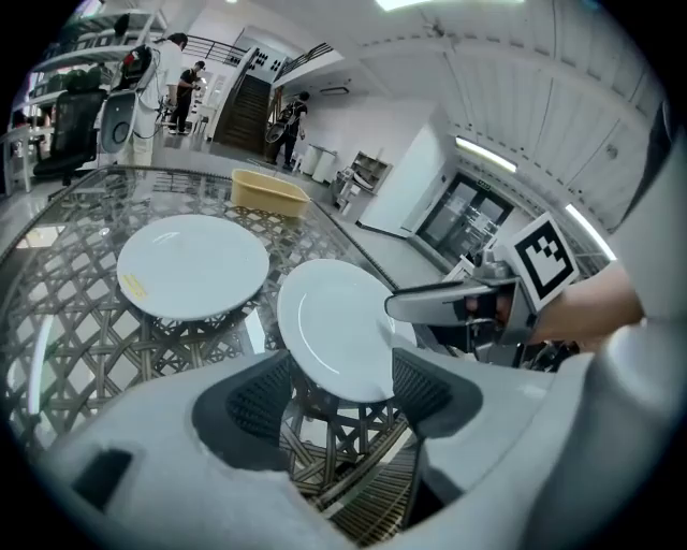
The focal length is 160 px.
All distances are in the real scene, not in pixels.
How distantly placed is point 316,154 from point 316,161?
18.2 centimetres

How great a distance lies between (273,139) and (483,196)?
537.7 cm

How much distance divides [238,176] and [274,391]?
0.394m

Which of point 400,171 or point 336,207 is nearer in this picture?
point 400,171

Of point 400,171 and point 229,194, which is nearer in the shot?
point 229,194

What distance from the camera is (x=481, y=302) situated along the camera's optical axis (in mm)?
118

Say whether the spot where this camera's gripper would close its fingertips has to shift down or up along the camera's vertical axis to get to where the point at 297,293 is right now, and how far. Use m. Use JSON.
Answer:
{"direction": "up", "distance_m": 0.036}

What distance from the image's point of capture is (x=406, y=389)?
0.071 meters

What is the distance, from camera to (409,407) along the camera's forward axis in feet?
0.217

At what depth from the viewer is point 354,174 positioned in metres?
2.724

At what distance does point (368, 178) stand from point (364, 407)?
10.962 ft

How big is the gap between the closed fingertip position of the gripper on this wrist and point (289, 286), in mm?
67

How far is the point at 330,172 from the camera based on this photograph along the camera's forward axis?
11.166 ft

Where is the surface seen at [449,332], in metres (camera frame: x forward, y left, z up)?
(0.167, -0.126, -0.073)

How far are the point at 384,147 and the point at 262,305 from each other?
3.548m

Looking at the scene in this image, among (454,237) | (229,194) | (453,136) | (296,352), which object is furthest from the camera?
(454,237)

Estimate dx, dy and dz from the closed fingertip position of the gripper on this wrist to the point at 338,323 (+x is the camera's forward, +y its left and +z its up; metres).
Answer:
(0.017, 0.012, 0.011)

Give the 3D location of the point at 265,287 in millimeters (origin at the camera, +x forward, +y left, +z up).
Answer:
(178, 91, -18)

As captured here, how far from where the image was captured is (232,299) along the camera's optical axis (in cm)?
12.0

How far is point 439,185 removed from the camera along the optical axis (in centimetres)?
371.2

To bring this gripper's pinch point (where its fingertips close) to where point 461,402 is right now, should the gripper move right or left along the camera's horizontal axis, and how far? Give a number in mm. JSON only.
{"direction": "right", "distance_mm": 32}

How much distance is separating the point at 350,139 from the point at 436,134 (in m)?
1.809

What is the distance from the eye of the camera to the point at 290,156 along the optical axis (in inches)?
114.93

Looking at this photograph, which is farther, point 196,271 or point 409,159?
point 409,159

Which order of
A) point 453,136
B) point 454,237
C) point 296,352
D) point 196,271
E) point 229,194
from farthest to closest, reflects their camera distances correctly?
point 454,237, point 453,136, point 229,194, point 196,271, point 296,352

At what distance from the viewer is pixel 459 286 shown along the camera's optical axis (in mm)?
146

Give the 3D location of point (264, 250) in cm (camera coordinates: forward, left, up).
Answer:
(18.6, 9.6, 2.5)
